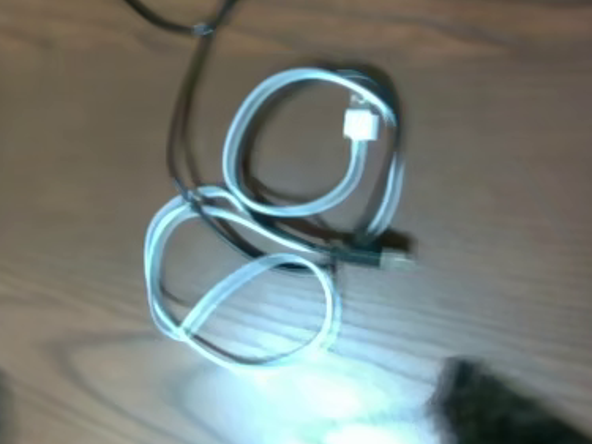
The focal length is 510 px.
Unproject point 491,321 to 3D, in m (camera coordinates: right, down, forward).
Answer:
(0.099, 0.052, 0.282)

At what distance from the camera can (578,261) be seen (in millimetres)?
270

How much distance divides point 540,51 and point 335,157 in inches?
4.20

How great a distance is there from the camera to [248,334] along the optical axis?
0.317 metres

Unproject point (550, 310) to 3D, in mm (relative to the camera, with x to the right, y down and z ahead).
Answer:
(124, 44, 275)

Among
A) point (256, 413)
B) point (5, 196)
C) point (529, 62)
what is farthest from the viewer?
point (5, 196)

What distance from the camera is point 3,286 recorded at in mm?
364

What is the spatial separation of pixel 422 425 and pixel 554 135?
0.166 meters

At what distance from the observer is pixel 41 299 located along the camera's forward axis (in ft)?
1.166

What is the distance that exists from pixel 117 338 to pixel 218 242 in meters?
0.107

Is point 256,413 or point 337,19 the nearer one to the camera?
point 337,19

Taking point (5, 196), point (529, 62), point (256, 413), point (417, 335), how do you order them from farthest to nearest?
point (5, 196) → point (256, 413) → point (417, 335) → point (529, 62)

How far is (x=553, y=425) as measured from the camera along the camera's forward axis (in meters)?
0.075

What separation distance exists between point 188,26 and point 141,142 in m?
0.077

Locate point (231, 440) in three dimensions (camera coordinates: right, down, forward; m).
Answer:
(-0.043, 0.143, 0.330)

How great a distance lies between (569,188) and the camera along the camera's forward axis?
0.267 meters

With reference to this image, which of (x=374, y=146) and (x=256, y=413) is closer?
(x=374, y=146)

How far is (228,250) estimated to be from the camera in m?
0.313

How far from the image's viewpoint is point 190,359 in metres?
0.330

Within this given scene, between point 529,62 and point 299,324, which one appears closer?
point 529,62

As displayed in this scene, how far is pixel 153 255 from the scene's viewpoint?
326 millimetres

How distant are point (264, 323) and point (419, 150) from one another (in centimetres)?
13.3

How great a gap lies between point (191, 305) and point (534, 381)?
194mm
